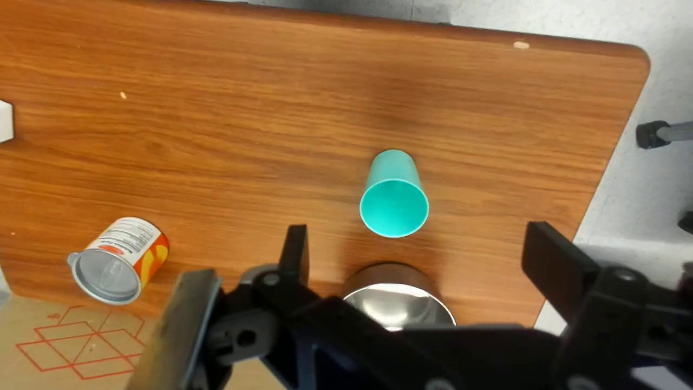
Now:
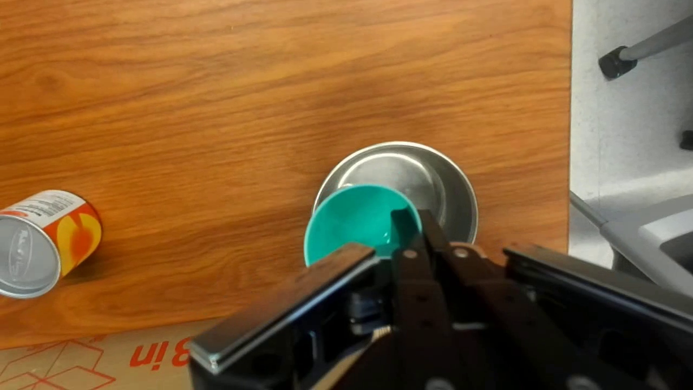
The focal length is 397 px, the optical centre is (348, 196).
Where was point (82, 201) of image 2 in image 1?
[158, 233]
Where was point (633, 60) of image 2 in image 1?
[667, 141]
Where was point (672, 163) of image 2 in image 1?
[664, 235]
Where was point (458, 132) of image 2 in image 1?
[461, 269]
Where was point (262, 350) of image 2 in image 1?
on the gripper
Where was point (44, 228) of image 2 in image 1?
[134, 266]
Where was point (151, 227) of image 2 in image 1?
[205, 261]
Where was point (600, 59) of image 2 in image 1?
[638, 126]
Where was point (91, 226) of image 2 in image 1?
[162, 254]
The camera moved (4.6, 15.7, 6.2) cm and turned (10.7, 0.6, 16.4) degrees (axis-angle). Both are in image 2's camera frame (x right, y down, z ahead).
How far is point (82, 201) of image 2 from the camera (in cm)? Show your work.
Same point in image 1: (158, 233)
Lens distortion: small
With the camera's turn undone = (158, 233) rotated by (-10.7, -0.6, -16.4) degrees = (174, 366)
Parallax in y = 366 - 201 = 165 px
Pixels from centre = 366 - 196 = 170 px
Depth = (focal length * move down - pixels from centre * move ahead) / parallax = (397 * 15.7 - 170 * 6.2) / 165 = (6232.9 - 1054) / 165 = 5178.9 / 165 = 31.4 cm
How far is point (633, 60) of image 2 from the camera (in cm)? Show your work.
Same point in image 1: (667, 141)
Lens distortion: small
With the camera's turn undone = (667, 141) rotated by (-10.7, -0.6, -16.4) degrees = (634, 131)
Parallax in y = 131 - 60 = 71 px
Pixels from centre = 131 - 196 = -65 px
Depth = (focal length * move down - pixels from centre * move ahead) / parallax = (397 * 15.7 - (-65) * 6.2) / 71 = (6232.9 - (-403)) / 71 = 6635.9 / 71 = 93.5 cm
